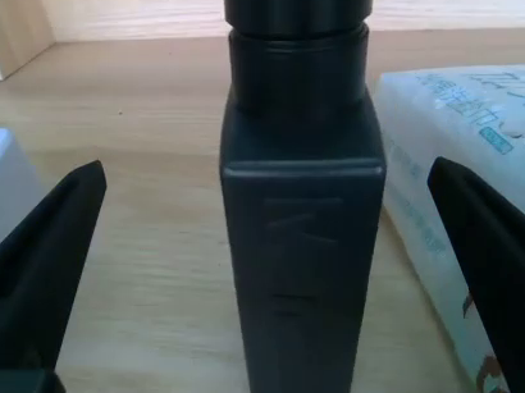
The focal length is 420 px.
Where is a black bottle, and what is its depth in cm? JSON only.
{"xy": [301, 147], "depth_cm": 7.9}
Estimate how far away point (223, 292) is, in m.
0.18
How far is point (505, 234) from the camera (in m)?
0.09
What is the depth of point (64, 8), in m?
0.44
